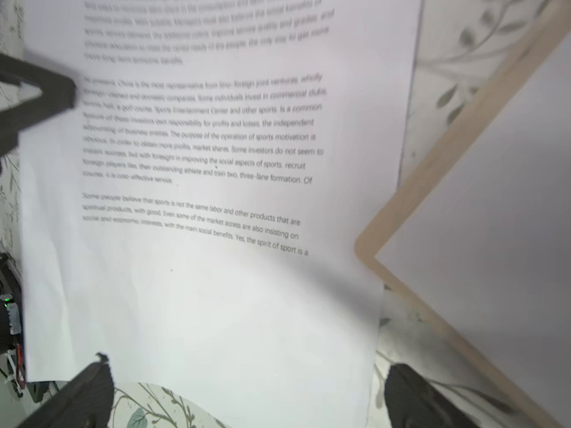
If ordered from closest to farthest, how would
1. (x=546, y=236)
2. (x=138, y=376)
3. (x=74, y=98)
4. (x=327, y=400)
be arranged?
(x=546, y=236) → (x=327, y=400) → (x=74, y=98) → (x=138, y=376)

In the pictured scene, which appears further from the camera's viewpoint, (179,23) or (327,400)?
(179,23)

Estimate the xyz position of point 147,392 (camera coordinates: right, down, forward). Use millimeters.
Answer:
(-103, 123, 201)

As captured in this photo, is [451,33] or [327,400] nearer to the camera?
[451,33]

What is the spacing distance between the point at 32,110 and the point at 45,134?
0.034 m

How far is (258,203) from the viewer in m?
0.150

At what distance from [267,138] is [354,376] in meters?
0.110

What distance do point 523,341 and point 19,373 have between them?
47.6cm

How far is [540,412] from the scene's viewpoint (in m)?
0.100

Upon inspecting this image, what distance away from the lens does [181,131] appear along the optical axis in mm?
166

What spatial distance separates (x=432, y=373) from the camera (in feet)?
0.375

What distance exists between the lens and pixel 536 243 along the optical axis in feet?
0.327

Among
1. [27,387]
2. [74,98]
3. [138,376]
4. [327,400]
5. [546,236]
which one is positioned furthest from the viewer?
[27,387]

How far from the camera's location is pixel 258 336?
0.151 m

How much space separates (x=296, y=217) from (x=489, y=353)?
0.083 m

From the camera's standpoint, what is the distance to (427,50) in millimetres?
114

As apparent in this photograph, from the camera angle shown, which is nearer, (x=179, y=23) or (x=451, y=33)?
(x=451, y=33)

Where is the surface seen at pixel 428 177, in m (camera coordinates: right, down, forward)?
(0.051, -0.013, 0.114)

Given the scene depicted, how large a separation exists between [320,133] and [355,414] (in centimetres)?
11.6

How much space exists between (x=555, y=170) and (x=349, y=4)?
0.309 feet

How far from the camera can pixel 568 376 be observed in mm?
97

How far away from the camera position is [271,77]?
0.145 m

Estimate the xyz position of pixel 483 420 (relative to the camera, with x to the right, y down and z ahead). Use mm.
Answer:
(66, 66, 107)
